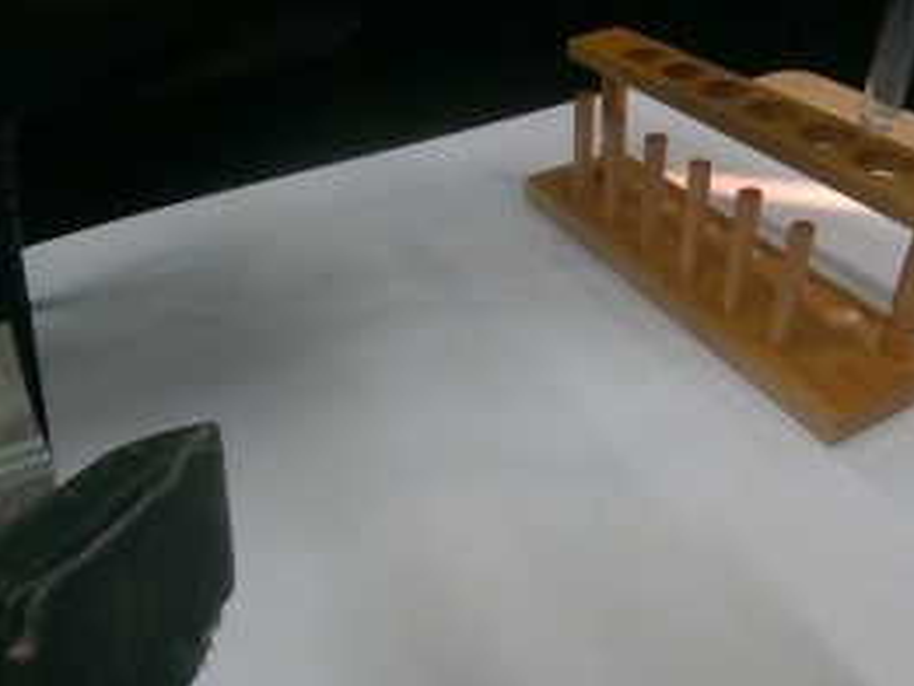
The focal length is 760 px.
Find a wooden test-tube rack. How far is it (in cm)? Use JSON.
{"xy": [838, 355], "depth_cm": 31.1}
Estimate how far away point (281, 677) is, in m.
0.24
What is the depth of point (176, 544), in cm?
7.7
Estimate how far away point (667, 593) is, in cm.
25.0
